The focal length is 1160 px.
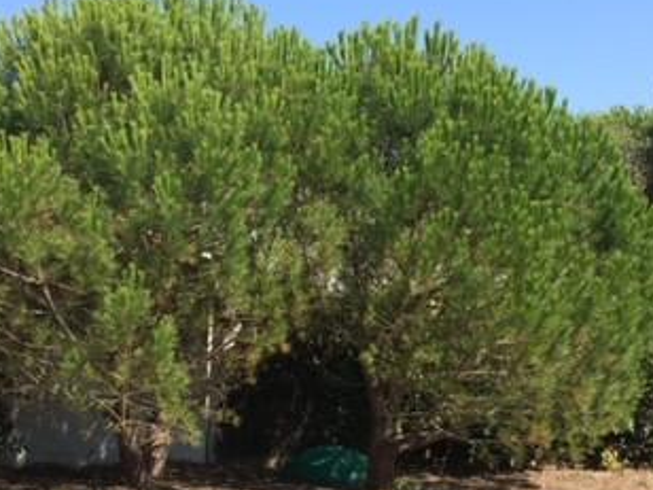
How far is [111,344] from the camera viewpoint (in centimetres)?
798

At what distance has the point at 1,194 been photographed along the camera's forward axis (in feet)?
26.4

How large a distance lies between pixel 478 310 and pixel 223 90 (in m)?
2.67

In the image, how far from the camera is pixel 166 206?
8.03 meters

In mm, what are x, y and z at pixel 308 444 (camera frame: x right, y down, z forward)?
(-183, 2001, 11604)

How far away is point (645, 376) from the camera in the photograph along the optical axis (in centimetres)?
1151

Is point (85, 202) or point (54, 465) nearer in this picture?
point (85, 202)

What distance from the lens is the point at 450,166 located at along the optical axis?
8274 millimetres

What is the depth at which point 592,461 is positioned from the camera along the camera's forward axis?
12.2 meters

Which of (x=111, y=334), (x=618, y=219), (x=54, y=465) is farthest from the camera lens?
(x=54, y=465)

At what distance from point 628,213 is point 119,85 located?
14.0 ft

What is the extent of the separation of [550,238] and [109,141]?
10.5ft

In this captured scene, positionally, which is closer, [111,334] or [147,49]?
[111,334]

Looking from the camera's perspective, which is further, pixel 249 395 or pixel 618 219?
pixel 249 395

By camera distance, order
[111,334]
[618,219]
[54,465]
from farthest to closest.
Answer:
[54,465], [618,219], [111,334]

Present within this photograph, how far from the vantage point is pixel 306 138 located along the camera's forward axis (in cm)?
895

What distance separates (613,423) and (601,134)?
2470 mm

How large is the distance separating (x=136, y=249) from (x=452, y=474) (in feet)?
14.7

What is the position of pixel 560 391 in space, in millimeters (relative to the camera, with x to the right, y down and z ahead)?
(1766, 1099, 8641)

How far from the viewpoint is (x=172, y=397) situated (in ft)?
26.7

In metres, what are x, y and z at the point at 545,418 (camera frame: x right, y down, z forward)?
(1.67, 1.32, 8.69)

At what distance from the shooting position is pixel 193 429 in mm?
8453

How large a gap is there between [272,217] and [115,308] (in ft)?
4.55
